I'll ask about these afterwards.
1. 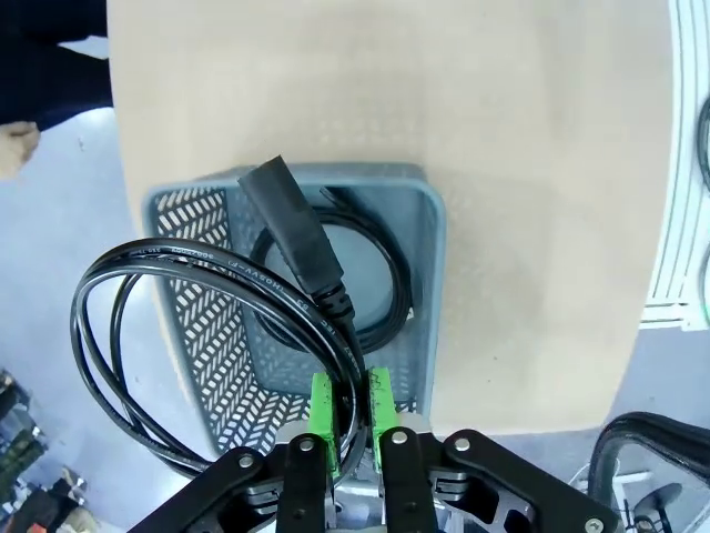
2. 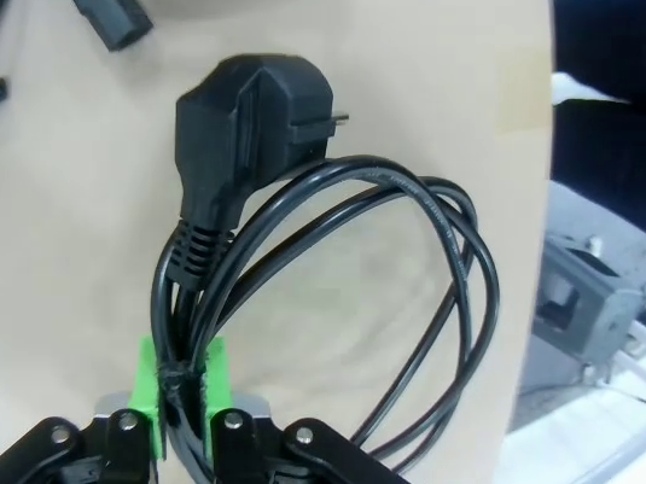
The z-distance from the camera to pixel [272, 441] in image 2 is 9.8 cm.
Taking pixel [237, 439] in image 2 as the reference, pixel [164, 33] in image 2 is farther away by 8.1 cm.
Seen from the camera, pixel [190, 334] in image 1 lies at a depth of 34.1 cm.
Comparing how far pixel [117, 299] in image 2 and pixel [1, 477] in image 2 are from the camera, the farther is pixel [117, 299] in image 2.
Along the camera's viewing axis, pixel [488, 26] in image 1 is 28.6 cm out.
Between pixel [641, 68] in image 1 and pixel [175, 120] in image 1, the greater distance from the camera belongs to pixel [175, 120] in image 1.
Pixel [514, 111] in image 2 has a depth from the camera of 17.3 cm.
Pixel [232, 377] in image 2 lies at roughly 23.1 cm from the camera.
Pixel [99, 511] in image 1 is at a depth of 291.0 cm.
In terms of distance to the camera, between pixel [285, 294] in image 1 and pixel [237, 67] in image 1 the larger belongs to pixel [237, 67] in image 1.
